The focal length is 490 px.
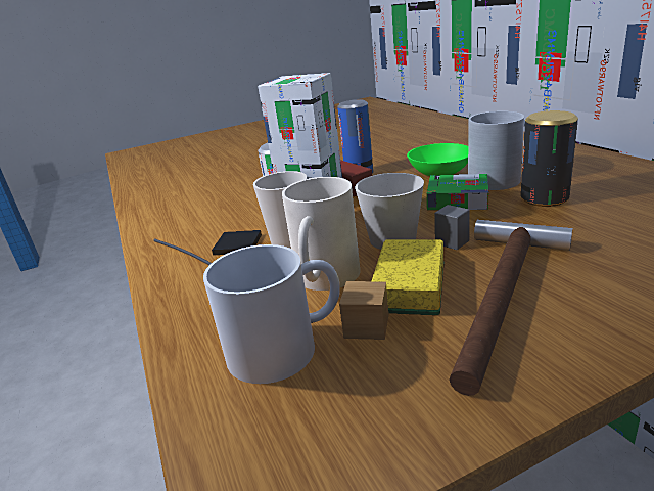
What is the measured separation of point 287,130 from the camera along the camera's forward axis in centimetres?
62.1

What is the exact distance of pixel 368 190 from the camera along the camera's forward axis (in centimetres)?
66.1

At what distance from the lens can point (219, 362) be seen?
0.475 meters

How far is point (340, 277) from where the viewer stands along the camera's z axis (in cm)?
56.4

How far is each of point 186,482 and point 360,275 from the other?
0.305 meters

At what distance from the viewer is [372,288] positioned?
0.483 meters

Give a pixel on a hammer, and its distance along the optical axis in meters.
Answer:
(500, 294), 0.477 meters

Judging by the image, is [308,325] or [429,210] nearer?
[308,325]

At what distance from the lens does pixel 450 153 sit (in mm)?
900

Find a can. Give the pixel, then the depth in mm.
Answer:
[548, 158], 662 mm

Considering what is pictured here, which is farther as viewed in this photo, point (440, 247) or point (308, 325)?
point (440, 247)

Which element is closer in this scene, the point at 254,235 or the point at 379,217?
the point at 379,217

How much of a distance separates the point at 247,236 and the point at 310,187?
16.1 centimetres

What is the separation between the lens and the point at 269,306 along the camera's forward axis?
1.334 ft

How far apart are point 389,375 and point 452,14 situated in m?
1.036

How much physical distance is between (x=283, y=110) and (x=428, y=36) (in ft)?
2.748

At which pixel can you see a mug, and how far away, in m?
(267, 315), 0.410 m

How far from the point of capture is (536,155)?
669 mm

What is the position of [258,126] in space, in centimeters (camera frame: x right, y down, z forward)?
(-19.8, -34.1, 140.1)

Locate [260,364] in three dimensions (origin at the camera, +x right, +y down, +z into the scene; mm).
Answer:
(-59, 105, 430)
